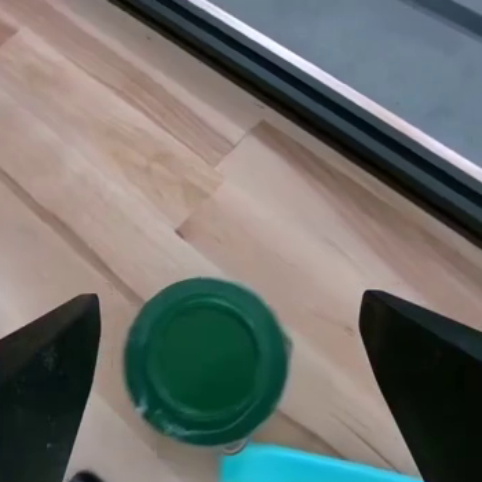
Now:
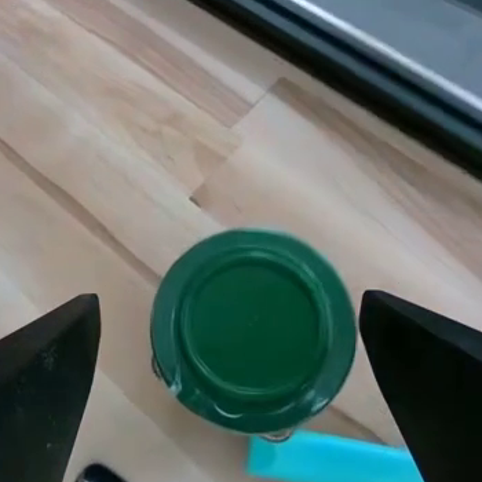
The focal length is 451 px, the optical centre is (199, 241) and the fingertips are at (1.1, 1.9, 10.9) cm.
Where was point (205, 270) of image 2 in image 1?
[173, 309]
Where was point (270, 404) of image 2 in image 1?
[217, 423]
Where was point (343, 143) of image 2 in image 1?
[313, 181]
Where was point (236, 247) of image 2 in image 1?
[199, 292]
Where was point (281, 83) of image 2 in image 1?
[261, 125]
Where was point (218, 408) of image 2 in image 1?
[176, 426]
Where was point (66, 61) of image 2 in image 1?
[68, 102]
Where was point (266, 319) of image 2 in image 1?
[218, 353]
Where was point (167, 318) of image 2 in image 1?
[138, 348]
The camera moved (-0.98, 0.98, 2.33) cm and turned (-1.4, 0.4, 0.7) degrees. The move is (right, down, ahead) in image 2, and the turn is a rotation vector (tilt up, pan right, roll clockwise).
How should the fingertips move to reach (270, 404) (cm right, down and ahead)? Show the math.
Same point in image 1: (217, 423)
Lens distortion: small
With the camera's turn undone = (217, 423) rotated by (1.4, -0.4, -0.7) degrees = (216, 410)
Parallax in x = 216 - 270 = -54 px
Pixels from centre = 216 - 199 = 17 px
Depth = (focal length * move right - pixels from centre * move ahead) / parallax = (451 * (-0.98) - 17 * 2.33) / (-54) = (-441.98 - 39.61) / (-54) = -481.59 / (-54) = 8.9 cm
Right of the camera = (x - centre x) * depth / focal length = (270 - 199) * 8.9 / 451 = 1.4 cm
Down from the camera = (y - centre y) * depth / focal length = (404 - 241) * 8.9 / 451 = 3.2 cm
From the fingertips = (right, down, depth) - fingertips = (1.4, 3.2, 8.9) - (1.1, 1.9, 10.9) = (0.3, 1.3, -2.0) cm
Would closing now pinch that exact spot? yes
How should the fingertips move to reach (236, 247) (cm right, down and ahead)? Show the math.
Same point in image 1: (199, 292)
Lens distortion: small
With the camera's turn undone = (199, 292) rotated by (1.4, -0.4, -0.7) degrees = (196, 281)
Parallax in x = 196 - 236 = -40 px
Pixels from centre = 196 - 199 = -3 px
Depth = (focal length * move right - pixels from centre * move ahead) / parallax = (451 * (-0.98) - (-3) * 2.33) / (-40) = (-441.98 - (-6.99)) / (-40) = -434.99 / (-40) = 10.9 cm
Right of the camera = (x - centre x) * depth / focal length = (236 - 199) * 10.9 / 451 = 0.9 cm
Down from the camera = (y - centre y) * depth / focal length = (247 - 241) * 10.9 / 451 = 0.1 cm
From the fingertips = (right, down, depth) - fingertips = (0.9, 0.1, 10.9) - (1.1, 1.9, 10.9) = (-0.2, -1.8, 0.0) cm
Would closing now pinch that exact spot? maybe
